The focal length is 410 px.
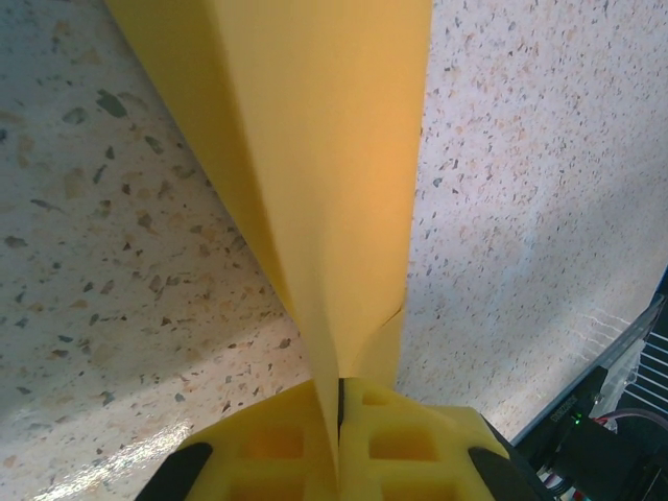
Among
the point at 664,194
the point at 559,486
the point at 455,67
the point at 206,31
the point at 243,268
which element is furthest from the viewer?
the point at 559,486

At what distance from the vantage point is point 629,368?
1.886ft

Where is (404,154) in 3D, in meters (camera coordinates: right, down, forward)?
(0.021, -0.028, 0.118)

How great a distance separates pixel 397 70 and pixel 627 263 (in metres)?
0.352

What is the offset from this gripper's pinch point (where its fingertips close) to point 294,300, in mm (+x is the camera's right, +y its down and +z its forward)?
(-12, -21, 16)

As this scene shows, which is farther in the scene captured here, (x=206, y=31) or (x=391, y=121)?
(x=391, y=121)

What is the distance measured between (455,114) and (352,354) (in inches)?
3.35

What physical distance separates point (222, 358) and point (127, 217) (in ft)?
0.147

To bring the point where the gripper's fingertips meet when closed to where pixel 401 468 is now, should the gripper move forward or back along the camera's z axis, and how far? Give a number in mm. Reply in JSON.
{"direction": "back", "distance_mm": 36}

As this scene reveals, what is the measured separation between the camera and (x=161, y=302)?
3.44 inches

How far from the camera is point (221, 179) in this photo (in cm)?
8.4

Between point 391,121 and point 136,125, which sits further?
point 391,121

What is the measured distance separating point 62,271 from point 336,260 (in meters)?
0.066

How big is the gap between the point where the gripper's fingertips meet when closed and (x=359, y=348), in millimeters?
47

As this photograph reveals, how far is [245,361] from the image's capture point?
109mm

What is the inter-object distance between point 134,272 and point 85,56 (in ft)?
0.129

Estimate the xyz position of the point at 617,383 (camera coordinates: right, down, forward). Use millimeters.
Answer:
(390, 184, 552)

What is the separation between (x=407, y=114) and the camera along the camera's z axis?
0.113 m

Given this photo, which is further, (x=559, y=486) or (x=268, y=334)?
(x=559, y=486)

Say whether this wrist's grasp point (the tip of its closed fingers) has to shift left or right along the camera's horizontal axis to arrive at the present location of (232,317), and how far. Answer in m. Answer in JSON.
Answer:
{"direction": "left", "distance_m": 0.027}

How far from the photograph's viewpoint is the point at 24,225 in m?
0.067

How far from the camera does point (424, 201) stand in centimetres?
13.4

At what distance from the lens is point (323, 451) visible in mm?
61

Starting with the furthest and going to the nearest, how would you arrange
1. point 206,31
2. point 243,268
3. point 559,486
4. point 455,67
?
point 559,486, point 455,67, point 243,268, point 206,31

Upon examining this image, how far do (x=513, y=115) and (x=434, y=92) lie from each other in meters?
0.048

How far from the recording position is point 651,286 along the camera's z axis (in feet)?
1.555

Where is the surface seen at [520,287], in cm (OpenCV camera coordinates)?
(9.9, 2.0, 21.5)
